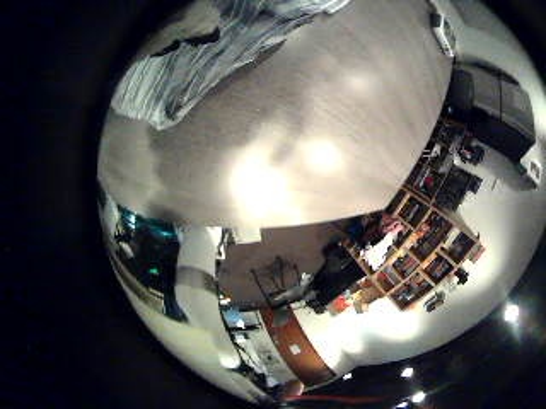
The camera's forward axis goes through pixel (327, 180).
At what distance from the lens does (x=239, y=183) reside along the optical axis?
160 millimetres

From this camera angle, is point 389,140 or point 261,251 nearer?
point 389,140

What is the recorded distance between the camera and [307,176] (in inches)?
8.41

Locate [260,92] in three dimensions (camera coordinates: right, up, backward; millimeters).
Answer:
(-79, 102, -121)

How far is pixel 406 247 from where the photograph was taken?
4.847ft

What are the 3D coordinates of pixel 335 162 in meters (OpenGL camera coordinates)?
(0.014, 0.031, -0.229)

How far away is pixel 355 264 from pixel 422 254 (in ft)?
3.901

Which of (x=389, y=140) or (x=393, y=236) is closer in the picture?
(x=389, y=140)

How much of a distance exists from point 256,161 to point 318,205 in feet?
0.489

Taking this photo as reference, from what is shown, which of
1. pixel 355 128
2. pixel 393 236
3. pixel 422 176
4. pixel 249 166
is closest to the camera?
pixel 249 166

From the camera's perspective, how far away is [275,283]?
1.847 m

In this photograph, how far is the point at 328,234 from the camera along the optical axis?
187.1 cm

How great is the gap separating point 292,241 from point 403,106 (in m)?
1.738

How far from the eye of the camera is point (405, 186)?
1.710m

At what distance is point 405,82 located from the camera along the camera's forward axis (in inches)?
8.48

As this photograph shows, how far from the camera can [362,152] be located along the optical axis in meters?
0.251

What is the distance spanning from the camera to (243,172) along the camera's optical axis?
0.512ft

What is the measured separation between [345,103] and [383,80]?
3.97 inches

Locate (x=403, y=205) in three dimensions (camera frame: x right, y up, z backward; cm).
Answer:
(117.3, -39.0, -177.8)

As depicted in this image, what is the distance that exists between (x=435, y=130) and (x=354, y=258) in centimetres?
257.5

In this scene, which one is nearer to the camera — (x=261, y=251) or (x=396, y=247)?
(x=261, y=251)

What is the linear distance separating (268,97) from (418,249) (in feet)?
7.475

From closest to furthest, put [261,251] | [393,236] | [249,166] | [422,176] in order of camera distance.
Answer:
[249,166], [393,236], [261,251], [422,176]
